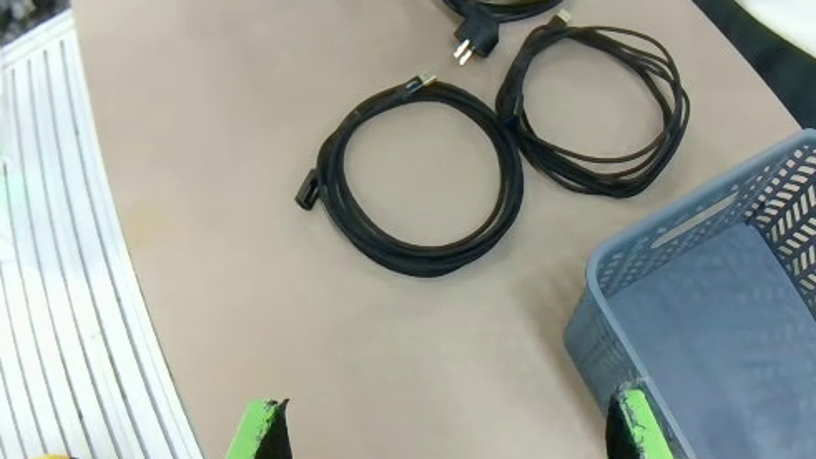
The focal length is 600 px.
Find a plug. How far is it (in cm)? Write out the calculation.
Pixel: (479, 32)
Edge pixels: (456, 34), (497, 37)
Size in pixels = √((497 − 456)² + (37 − 34)²) = 41 px
Physical size ≈ 3.6 cm
Depth = focal length × physical size / size in pixels = 600 × 3.6 / 41 = 52.7 cm
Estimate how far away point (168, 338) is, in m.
0.43
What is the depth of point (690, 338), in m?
0.43
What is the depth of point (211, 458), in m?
0.40
